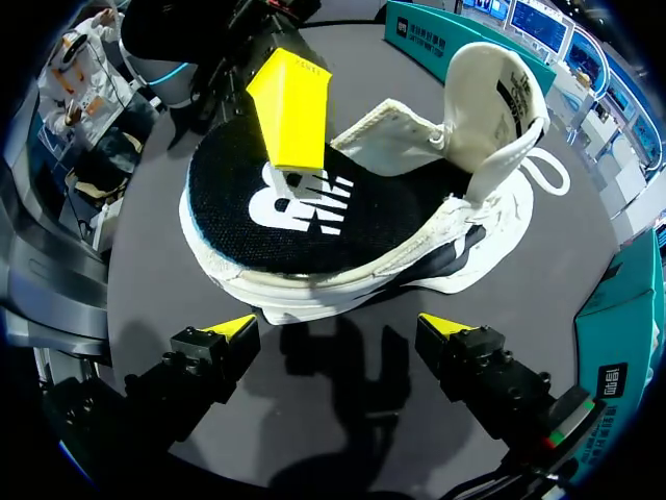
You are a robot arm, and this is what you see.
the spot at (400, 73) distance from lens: 32.8 cm
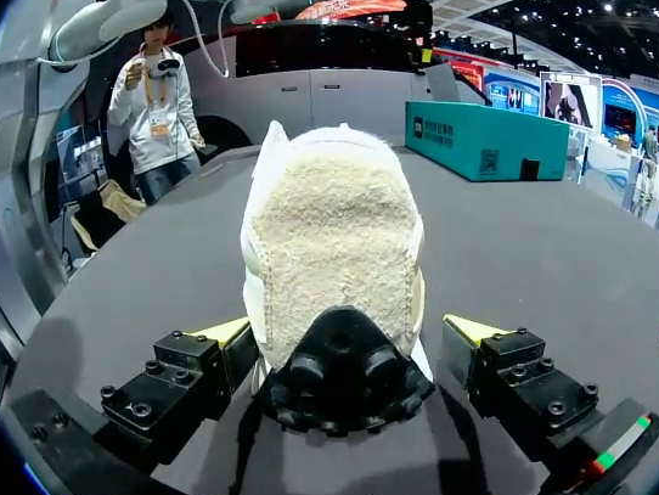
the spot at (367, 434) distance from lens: 9.8 cm
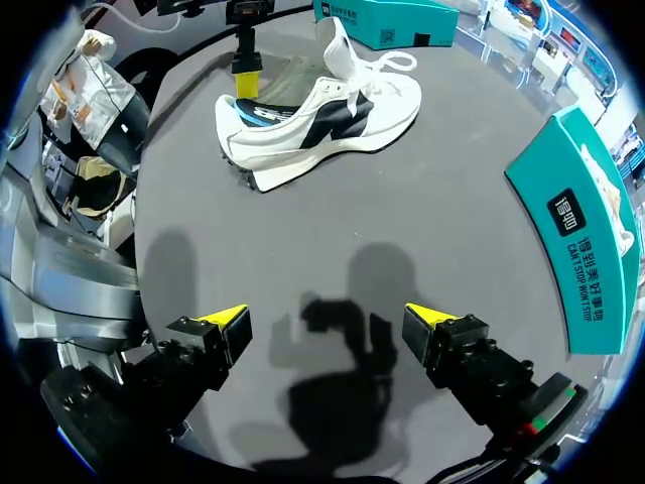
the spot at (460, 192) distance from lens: 24.0 cm
